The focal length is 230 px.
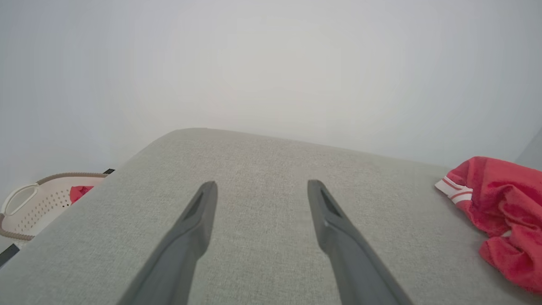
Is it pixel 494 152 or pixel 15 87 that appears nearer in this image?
pixel 15 87

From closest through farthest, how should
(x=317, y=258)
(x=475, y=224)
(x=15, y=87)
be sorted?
(x=317, y=258) → (x=475, y=224) → (x=15, y=87)

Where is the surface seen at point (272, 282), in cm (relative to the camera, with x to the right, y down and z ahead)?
(0.2, 13.0, 21.8)

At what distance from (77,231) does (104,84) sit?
25.03 inches

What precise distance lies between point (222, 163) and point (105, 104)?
0.622 m

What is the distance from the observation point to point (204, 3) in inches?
22.74

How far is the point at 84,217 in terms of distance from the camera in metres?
0.273

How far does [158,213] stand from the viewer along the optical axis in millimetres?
282

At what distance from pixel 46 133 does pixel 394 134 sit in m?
1.019

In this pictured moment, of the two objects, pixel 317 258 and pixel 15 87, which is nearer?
pixel 317 258

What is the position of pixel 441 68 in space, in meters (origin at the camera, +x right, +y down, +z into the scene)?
(0.431, -0.213, 0.580)

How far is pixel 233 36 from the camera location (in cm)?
60.6

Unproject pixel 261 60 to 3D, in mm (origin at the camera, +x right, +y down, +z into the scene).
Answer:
(-27, -247, 627)

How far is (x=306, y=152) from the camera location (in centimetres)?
46.1

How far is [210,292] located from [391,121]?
0.647m

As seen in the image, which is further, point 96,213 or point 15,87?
point 15,87

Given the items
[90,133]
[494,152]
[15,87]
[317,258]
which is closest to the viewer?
[317,258]

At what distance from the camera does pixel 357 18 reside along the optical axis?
0.554 m

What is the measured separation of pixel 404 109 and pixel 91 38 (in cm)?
91.9

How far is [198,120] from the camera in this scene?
0.736 metres

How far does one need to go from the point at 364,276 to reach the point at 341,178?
33.1cm

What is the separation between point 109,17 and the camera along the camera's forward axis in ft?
2.028

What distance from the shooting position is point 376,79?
61.4 centimetres
